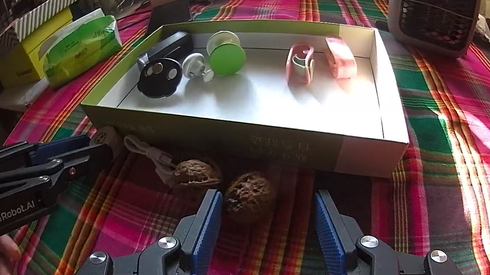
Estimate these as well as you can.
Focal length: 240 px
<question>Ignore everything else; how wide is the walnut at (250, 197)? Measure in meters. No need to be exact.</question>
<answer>A gripper closing on the walnut at (250, 197) needs an opening of about 0.03 m.</answer>
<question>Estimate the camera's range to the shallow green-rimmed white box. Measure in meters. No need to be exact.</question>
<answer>From the viewpoint of this photo, the shallow green-rimmed white box is 0.17 m away.</answer>
